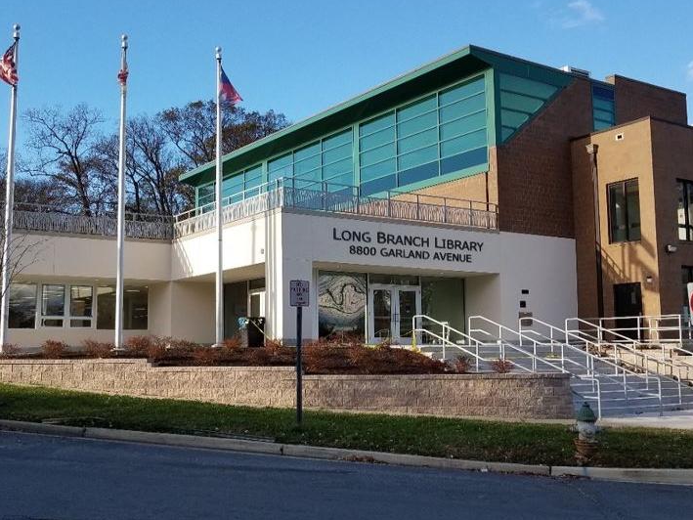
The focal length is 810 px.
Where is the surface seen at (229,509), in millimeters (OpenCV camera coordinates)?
(-1061, 2260, 7301)

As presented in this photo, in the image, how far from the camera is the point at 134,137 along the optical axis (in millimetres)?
53870

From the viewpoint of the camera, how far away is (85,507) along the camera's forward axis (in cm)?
720

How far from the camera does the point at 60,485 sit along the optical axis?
8204 mm

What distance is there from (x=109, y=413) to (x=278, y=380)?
3424mm

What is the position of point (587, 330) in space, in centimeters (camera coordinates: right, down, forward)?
(839, 246, 2802)

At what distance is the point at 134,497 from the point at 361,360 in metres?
9.52

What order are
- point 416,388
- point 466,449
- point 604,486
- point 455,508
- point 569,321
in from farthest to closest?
1. point 569,321
2. point 416,388
3. point 466,449
4. point 604,486
5. point 455,508

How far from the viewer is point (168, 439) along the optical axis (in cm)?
1215

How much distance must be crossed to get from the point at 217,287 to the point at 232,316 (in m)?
5.21

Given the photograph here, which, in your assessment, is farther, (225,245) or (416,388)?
(225,245)

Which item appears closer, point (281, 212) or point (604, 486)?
point (604, 486)

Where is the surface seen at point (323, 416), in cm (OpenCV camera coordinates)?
(-41, 273, 1404)

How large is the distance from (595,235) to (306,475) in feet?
69.9

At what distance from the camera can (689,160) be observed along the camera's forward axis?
27.5m

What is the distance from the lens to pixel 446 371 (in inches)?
653

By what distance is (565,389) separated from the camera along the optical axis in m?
15.9

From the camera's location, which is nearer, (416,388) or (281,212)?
(416,388)

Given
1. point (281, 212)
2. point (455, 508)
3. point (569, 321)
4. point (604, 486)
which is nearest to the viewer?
point (455, 508)

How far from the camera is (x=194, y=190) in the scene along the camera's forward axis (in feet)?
171

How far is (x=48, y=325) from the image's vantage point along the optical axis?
27714 millimetres

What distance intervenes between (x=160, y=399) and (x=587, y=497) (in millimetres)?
10072

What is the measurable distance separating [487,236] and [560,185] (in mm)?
4279
